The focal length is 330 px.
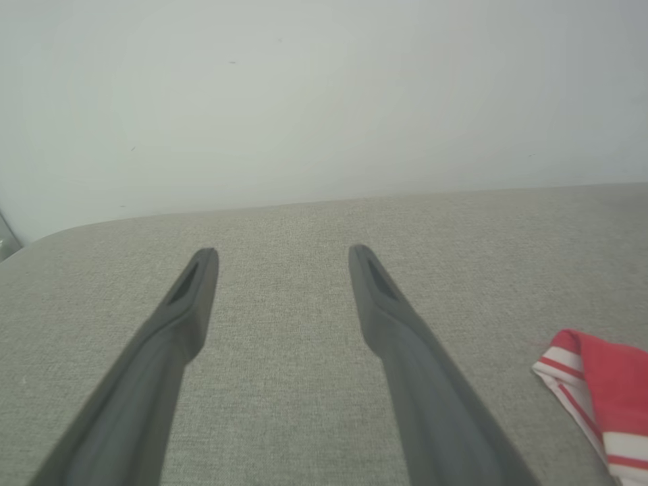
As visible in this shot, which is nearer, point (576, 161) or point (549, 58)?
point (549, 58)

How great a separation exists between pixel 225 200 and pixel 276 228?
11.80 inches

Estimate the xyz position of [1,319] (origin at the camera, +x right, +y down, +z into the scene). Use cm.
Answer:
(-29.1, 7.0, 27.0)

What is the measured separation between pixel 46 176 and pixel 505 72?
2.778 feet

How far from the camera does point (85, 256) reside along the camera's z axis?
1.156 ft

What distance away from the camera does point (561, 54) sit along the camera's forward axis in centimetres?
50.1

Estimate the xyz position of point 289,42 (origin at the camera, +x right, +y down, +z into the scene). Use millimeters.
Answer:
(-52, -307, 488)

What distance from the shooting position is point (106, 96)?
1.717 feet

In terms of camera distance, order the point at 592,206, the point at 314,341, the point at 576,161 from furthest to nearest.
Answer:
the point at 576,161, the point at 592,206, the point at 314,341

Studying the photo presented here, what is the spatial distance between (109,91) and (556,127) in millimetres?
755

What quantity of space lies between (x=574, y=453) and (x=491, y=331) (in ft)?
0.253

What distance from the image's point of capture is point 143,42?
0.482 meters

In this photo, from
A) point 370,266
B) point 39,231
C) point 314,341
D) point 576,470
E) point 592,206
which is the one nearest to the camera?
point 370,266

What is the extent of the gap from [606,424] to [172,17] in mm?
639

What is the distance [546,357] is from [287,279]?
0.184 metres

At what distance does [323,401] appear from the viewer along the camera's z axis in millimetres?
193

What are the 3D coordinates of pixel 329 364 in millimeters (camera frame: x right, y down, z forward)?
(4, 77, 213)

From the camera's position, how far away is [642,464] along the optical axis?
0.146 meters

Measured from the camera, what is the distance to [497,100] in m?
0.537

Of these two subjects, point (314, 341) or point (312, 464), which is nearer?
point (312, 464)

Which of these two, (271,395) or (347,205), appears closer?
(271,395)

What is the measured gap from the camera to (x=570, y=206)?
0.370 m

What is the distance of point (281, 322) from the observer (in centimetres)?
24.3
